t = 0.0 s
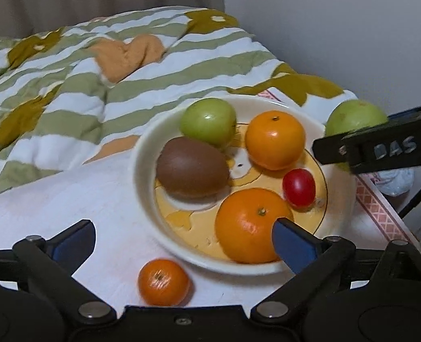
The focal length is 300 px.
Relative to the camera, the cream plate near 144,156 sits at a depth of 271 millimetres.
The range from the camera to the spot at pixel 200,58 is 781 millimetres.
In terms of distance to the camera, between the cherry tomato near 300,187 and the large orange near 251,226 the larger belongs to the cherry tomato.
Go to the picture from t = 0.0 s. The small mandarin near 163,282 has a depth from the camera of 194 millimetres.
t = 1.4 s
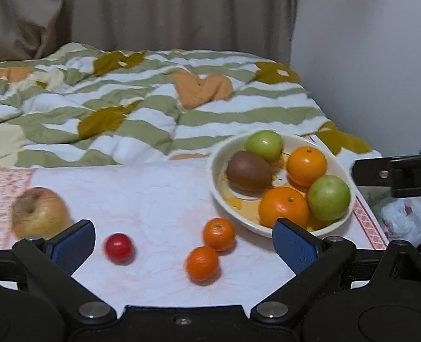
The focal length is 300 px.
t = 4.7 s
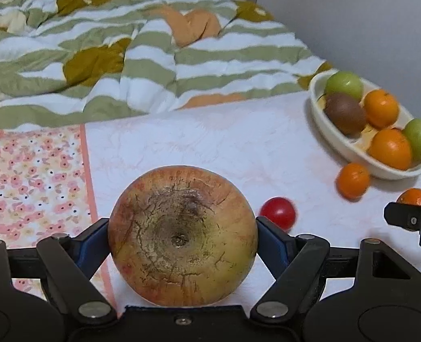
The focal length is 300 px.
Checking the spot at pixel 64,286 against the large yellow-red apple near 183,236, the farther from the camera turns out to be the large yellow-red apple near 183,236.
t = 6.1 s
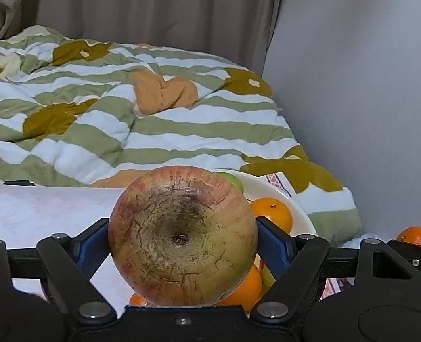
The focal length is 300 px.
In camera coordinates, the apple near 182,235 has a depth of 124 millimetres.
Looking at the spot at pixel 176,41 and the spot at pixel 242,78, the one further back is the spot at pixel 176,41.
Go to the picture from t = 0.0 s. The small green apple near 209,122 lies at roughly 275 millimetres from the camera.
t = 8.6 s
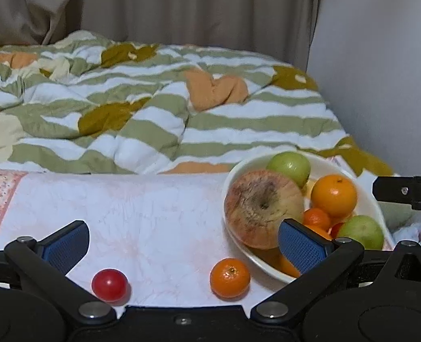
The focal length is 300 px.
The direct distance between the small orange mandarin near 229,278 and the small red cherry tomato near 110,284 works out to 105 millimetres.
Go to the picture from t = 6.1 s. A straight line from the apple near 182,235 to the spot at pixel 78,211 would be 247 millimetres long.
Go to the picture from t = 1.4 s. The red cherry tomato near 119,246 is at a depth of 298 millimetres.
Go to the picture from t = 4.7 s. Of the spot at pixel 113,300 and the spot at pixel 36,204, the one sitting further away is the spot at pixel 36,204.
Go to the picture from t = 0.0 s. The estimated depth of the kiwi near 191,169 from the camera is 248 millimetres.
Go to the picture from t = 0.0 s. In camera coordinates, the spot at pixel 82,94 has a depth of 632 millimetres.
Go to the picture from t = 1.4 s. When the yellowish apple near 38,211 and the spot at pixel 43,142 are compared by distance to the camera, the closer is the yellowish apple near 38,211.
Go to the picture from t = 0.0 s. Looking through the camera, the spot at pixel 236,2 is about 1119 millimetres away.
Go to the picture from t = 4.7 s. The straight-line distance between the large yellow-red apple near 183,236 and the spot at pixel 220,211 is 19 millimetres.
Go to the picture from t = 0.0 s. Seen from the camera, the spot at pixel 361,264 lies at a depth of 94 millimetres.
